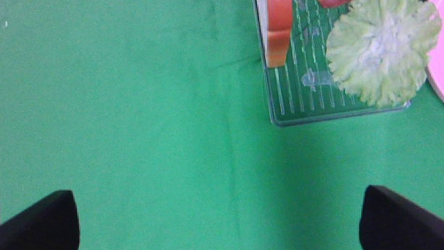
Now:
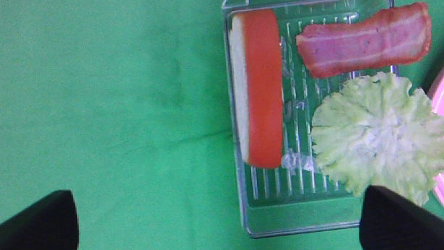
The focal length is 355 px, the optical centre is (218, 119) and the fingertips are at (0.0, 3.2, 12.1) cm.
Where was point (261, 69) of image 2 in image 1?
out of view
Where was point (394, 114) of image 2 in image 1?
[391, 16]
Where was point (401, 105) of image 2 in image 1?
[395, 6]
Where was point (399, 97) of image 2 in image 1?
[393, 0]
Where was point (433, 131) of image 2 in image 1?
[422, 17]
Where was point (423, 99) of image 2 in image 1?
out of view
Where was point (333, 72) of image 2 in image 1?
[341, 2]
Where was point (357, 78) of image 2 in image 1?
out of view
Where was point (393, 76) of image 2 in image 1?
out of view
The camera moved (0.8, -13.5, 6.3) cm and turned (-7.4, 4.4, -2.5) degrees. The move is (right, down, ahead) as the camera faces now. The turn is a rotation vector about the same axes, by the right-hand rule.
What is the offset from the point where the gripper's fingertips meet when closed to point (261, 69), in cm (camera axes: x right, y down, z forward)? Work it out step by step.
In image 1: out of view, so can't triangulate
Estimated depth ≈ 20.5 cm
Right of the camera = (x - centre x) * depth / focal length = (261 - 218) * 20.5 / 355 = 2.5 cm
Down from the camera = (y - centre y) * depth / focal length = (69 - 119) * 20.5 / 355 = -2.9 cm
From the fingertips = (right, down, depth) - fingertips = (2.5, -2.9, 20.5) - (0.0, 3.2, 12.1) = (2.5, -6.1, 8.4) cm
Between the fingers? no
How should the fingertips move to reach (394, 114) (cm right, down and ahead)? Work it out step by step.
In image 1: (391, 16)
Lens distortion: small
Without the rotation = (391, 16) rotated by (7.4, -4.4, 2.5) degrees = (371, -24)
Shift in y = -24 - 114 = -138 px
Pixels from centre = -24 - 119 = -143 px
Depth = (focal length * move down - pixels from centre * move ahead) / shift = (355 * (-13.5) - (-143) * 6.3) / (-138) = (-4792.5 - (-900.9)) / (-138) = -3891.6 / (-138) = 28.2 cm
Right of the camera ≈ 13.8 cm
Down from the camera ≈ -0.4 cm
From the fingertips = (right, down, depth) - fingertips = (13.8, -0.4, 28.2) - (0.0, 3.2, 12.1) = (13.8, -3.6, 16.1) cm
Between the fingers? no
